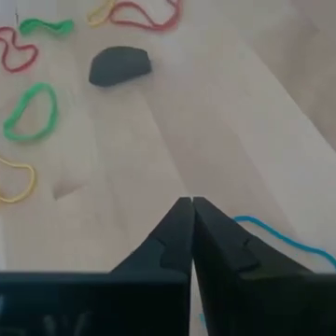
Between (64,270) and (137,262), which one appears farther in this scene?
(64,270)

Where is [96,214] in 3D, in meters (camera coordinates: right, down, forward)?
(-0.050, 0.032, 0.213)

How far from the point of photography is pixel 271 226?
7.01 inches

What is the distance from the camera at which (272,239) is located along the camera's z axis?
17.5cm

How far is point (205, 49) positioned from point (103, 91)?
0.093 m

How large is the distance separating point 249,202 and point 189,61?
0.128m

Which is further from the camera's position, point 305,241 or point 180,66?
point 180,66

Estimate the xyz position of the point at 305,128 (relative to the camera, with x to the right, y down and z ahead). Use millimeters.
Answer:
(89, -26, 198)

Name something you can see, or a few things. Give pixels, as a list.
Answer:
- blue band [289,237]

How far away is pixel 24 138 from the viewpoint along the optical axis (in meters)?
0.264

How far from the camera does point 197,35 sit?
26.0 centimetres

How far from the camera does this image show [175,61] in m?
0.254

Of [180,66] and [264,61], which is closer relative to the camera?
[264,61]

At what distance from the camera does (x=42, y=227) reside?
0.220 metres

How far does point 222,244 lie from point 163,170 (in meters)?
0.143

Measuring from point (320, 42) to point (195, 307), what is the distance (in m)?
0.203

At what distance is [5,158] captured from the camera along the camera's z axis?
260mm

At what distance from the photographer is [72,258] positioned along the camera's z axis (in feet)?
0.666
